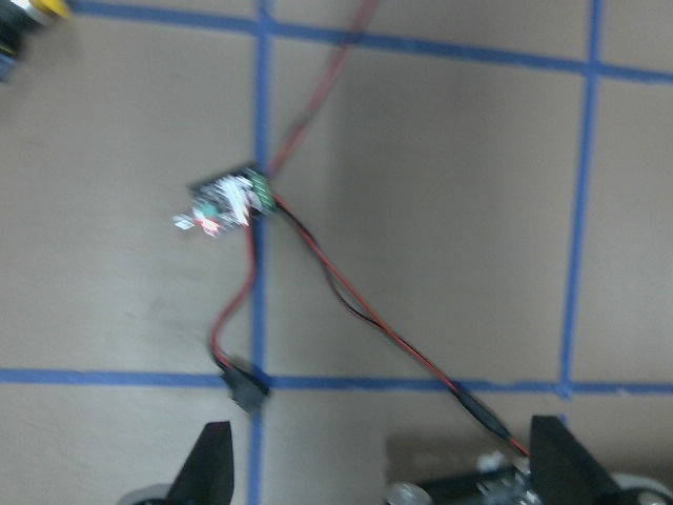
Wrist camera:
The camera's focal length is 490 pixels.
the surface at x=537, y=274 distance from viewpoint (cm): 35.9
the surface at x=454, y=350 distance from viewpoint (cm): 35.9
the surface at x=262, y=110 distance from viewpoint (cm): 32.2
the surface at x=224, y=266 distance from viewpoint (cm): 33.1
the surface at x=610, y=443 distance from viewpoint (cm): 38.3
